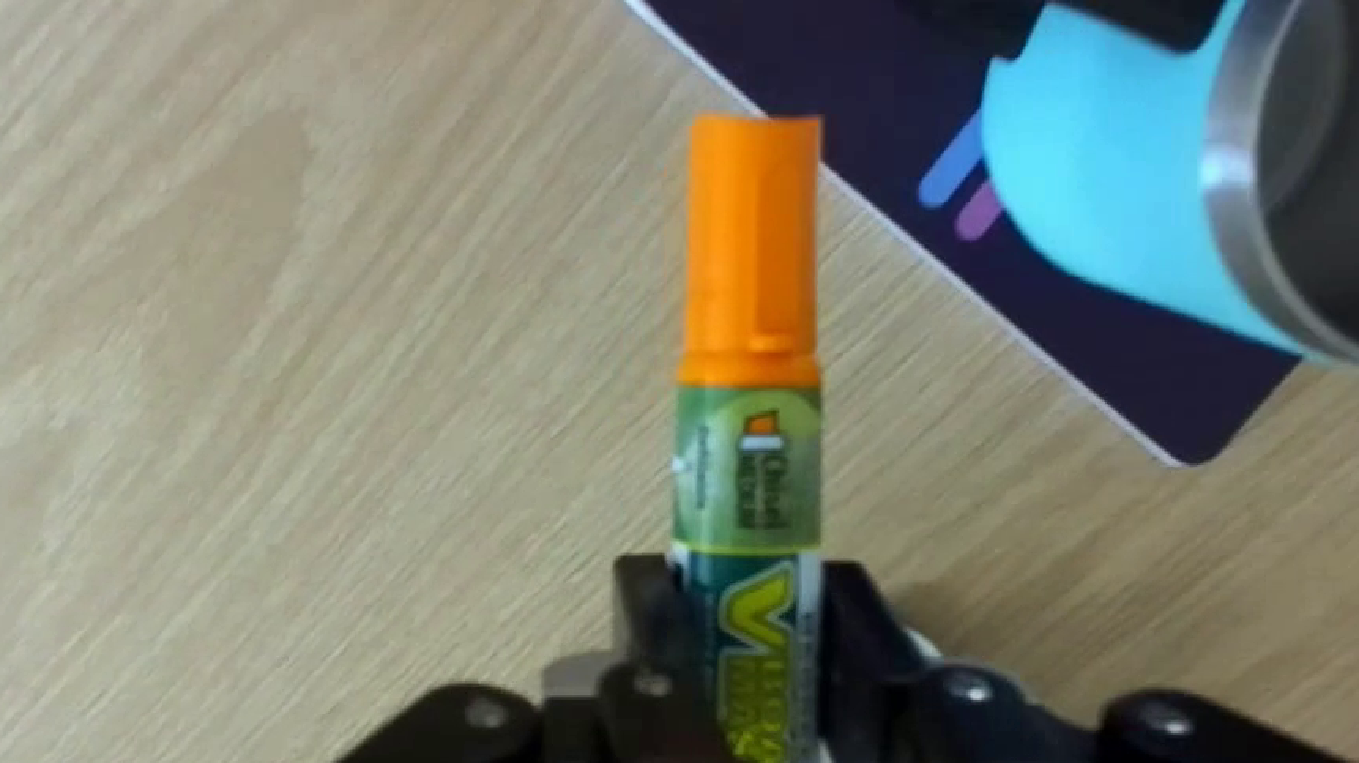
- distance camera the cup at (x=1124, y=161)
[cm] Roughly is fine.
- ~22 centimeters.
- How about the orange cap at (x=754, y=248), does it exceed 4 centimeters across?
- No.
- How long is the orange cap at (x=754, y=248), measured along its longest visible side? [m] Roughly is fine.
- ~0.04 meters.
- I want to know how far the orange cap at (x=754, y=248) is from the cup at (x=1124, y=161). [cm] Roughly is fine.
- ~12 centimeters.
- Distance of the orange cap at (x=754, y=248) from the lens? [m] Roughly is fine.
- ~0.15 meters.
